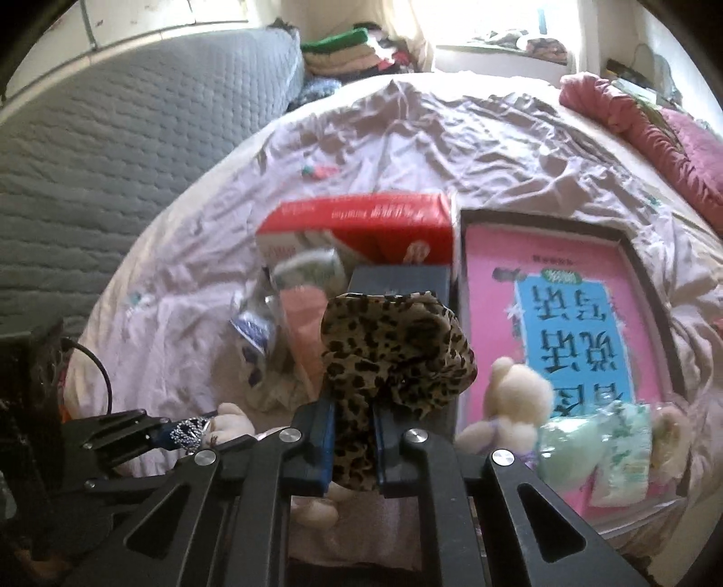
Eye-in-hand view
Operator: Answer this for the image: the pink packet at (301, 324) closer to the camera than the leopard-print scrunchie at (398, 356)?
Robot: No.
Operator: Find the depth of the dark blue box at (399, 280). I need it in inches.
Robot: 7.8 inches.
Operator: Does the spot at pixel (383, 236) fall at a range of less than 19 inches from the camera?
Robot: Yes.
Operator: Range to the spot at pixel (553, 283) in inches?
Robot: 8.8 inches.
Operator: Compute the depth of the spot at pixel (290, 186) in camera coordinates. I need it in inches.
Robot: 17.7 inches.
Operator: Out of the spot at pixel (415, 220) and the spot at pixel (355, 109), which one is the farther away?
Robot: The spot at pixel (355, 109).
